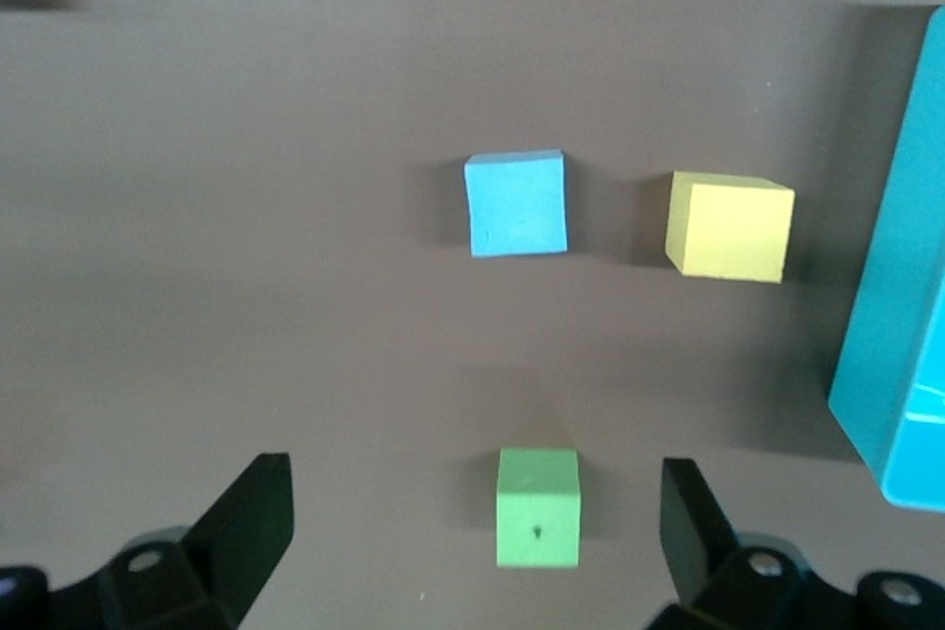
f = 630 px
What's the image-vertical offset of the yellow cube at (726,220) from the gripper's line in the wrist camera? 4.7 centimetres up
Should the hand be moved left or right to match up with the yellow cube at (726,220)? right
At what distance from the camera does the yellow cube at (726,220) appear? approximately 39.2 centimetres
